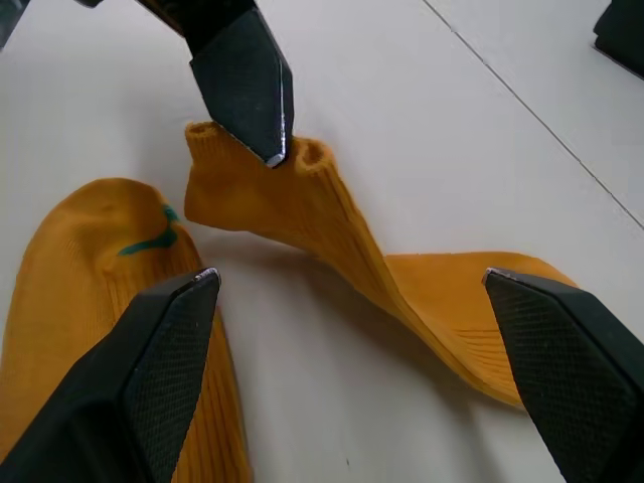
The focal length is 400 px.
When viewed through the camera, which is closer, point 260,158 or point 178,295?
point 178,295

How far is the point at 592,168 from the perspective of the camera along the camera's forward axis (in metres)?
0.273

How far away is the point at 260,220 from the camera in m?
0.143

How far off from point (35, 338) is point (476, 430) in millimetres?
161

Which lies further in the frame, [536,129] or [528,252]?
[536,129]

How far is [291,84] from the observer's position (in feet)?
0.383

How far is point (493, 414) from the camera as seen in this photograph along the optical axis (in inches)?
5.86

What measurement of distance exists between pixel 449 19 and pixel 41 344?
0.458m

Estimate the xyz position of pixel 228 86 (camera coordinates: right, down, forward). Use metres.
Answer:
(-0.028, -0.047, 0.120)

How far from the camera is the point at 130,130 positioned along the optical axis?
21.9cm

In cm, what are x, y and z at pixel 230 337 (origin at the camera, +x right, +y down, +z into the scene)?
(-3.5, 3.8, 15.3)

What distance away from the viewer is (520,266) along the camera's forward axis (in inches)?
7.51

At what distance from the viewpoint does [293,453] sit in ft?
0.428

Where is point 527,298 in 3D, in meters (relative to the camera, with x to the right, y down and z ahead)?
(0.044, 0.012, 0.084)

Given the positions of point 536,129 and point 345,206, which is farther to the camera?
point 536,129

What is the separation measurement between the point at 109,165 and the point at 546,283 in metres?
0.201

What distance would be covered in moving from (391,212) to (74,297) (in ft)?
0.493

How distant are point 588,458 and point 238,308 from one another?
0.408ft

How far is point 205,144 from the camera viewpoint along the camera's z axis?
12.7 cm

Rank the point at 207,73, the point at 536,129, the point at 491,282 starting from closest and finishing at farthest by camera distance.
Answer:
the point at 491,282, the point at 207,73, the point at 536,129

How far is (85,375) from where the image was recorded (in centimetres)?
5.9

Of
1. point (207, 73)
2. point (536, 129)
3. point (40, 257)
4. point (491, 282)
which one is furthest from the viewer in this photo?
point (536, 129)
